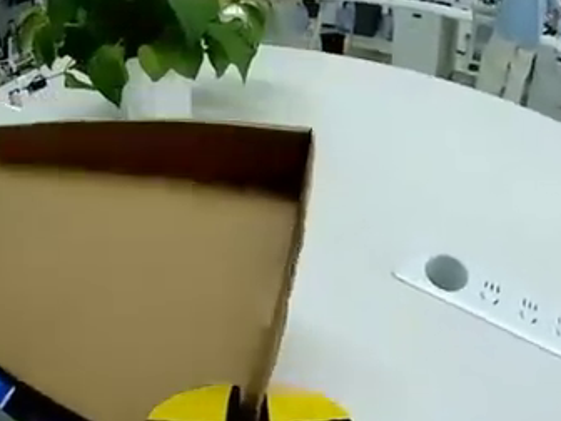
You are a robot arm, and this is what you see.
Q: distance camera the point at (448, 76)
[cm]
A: around 271.0 cm
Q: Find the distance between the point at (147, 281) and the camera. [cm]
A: around 16.5 cm
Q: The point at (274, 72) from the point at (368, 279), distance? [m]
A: around 0.563 m
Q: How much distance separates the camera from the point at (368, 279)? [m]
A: around 0.279 m
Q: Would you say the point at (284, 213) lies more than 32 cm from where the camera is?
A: no
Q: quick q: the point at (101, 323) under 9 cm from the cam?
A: no
